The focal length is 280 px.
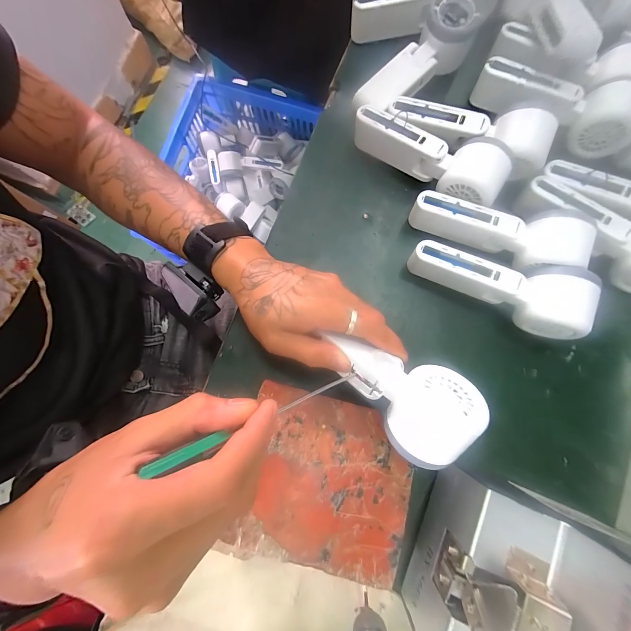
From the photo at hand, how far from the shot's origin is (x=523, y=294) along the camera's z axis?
10.39 inches

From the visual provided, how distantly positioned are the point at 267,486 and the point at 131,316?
0.267m

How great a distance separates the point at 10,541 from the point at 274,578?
19.9cm

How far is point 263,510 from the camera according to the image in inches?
9.04

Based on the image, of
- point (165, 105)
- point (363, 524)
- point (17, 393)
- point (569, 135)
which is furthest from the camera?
point (165, 105)

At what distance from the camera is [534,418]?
28.3 centimetres

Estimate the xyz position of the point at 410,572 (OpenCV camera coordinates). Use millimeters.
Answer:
(81, 221, 244)

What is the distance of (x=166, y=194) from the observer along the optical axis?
0.275m

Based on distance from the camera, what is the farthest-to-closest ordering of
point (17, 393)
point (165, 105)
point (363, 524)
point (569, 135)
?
1. point (165, 105)
2. point (569, 135)
3. point (17, 393)
4. point (363, 524)

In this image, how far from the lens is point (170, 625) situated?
0.800 feet

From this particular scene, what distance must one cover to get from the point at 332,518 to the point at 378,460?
0.190 feet

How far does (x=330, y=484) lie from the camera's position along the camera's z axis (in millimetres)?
232

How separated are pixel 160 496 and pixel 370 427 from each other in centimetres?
16.8

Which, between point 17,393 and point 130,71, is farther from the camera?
point 130,71

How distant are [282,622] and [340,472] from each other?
145 millimetres

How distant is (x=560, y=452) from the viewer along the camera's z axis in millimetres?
274

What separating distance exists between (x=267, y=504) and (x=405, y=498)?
4.44 inches

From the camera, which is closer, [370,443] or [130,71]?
[370,443]

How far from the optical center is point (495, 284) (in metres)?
0.262

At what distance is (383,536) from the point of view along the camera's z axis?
225mm

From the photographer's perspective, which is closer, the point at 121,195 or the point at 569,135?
the point at 121,195

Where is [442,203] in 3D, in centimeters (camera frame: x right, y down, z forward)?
(12.7, -11.1, 28.3)

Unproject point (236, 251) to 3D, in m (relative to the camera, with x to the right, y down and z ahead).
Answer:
(-0.073, -0.059, 0.262)
